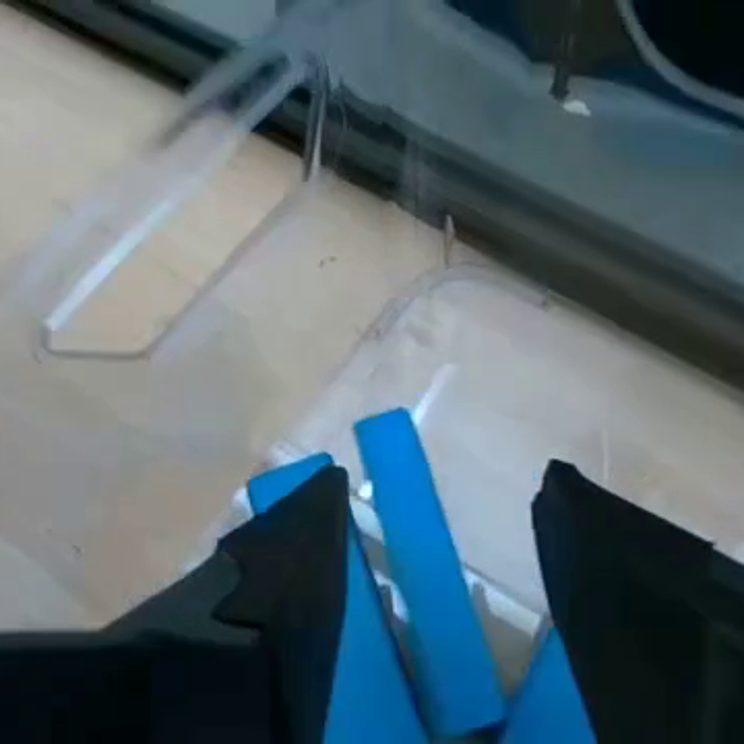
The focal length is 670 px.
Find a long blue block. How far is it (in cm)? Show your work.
Pixel: (461, 703)
Edge pixels: (395, 580), (459, 564)
Apparent size = sqrt((459 - 395)^2 + (580 - 564)^2) = 66 px
True size: about 1.5 cm
Distance from the camera = focal length * true size / apparent size = 670 * 1.5 / 66 = 15.2 cm
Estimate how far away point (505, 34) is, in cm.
24.6
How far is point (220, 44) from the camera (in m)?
0.241
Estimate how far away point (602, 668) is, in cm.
8.1
